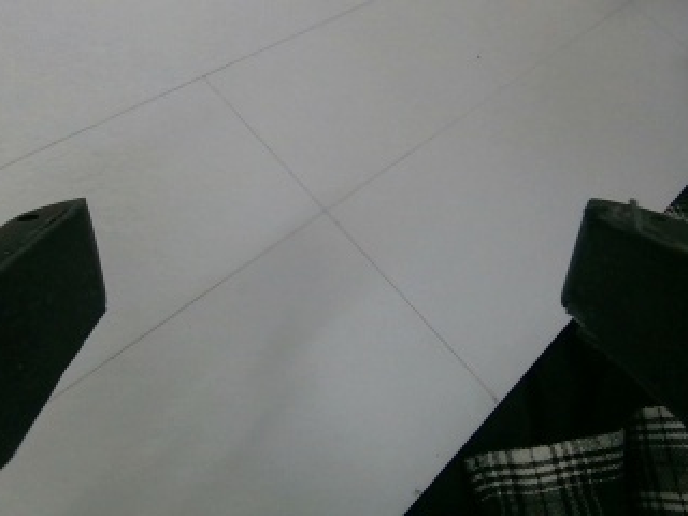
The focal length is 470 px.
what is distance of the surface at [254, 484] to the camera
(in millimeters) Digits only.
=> 157
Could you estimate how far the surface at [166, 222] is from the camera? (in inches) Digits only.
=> 7.4
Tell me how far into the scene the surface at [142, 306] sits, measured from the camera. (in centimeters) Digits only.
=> 17.1
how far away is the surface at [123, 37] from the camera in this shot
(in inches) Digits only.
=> 8.7
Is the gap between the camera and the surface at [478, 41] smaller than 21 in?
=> yes
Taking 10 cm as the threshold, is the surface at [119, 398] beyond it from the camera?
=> yes
